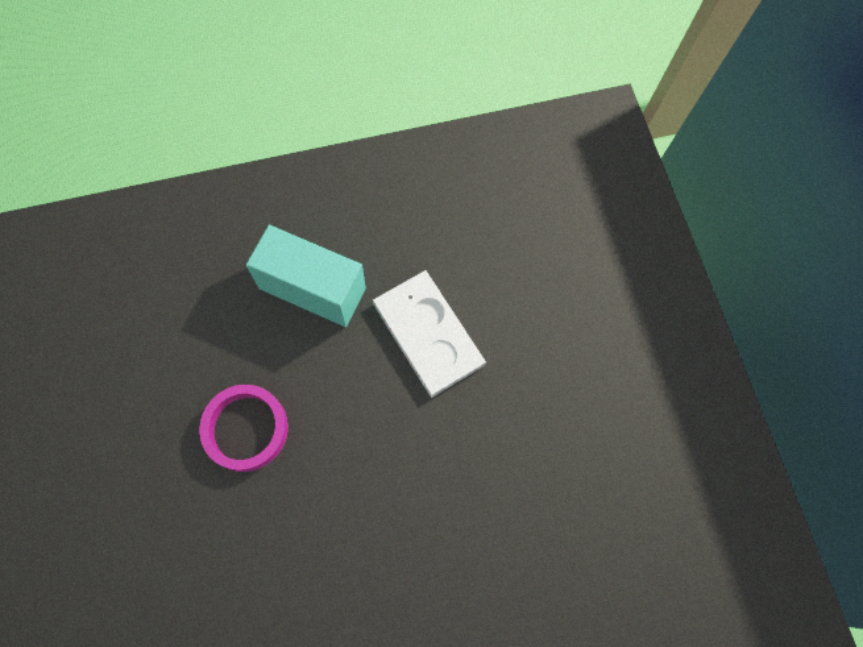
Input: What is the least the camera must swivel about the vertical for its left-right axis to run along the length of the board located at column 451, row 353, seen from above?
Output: 58°
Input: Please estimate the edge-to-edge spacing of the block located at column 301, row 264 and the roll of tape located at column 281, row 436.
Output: 4.4 inches
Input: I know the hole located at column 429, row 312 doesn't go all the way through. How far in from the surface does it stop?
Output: 0.4 inches
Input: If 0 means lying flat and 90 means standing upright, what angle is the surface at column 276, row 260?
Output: 0°
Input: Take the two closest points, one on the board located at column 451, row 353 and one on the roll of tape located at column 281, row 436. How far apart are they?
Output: 6.2 inches
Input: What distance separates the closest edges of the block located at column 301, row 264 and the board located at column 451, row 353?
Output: 0.7 inches
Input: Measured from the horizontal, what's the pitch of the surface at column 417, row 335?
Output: 0°
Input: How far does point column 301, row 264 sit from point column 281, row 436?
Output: 7.8 inches
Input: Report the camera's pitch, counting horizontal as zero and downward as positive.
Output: 73°
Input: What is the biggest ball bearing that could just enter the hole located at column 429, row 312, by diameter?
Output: 1.5 inches
